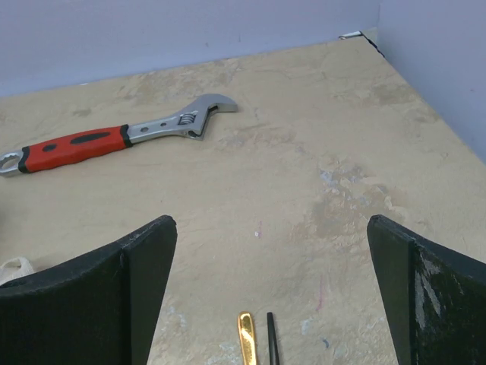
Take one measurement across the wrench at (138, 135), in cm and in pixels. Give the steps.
True span ≈ 25.2 cm
Endpoints: (1, 176), (237, 107)
Apparent span = √((237 - 1)² + (176 - 107)²) = 246 px
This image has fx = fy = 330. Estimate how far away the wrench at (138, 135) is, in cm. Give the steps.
Distance = focal length · true span / apparent span = 330 · 25.2 / 246 = 33.8 cm
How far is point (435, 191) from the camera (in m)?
0.30
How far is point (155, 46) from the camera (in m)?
0.47
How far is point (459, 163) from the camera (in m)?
0.32
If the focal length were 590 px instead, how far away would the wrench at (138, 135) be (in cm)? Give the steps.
Distance = focal length · true span / apparent span = 590 · 25.2 / 246 = 60.4 cm
